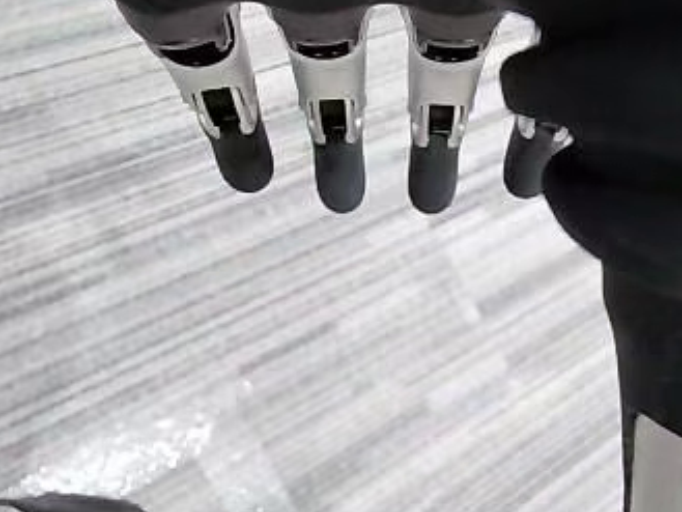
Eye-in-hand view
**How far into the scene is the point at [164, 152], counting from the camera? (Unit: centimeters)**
60.9

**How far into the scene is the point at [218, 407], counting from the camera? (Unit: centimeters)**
55.6

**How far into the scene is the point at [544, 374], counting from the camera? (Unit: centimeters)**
66.3

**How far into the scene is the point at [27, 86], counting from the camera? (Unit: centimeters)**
59.3

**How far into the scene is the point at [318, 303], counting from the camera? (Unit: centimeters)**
61.0

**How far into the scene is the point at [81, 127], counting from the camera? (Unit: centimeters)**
59.4

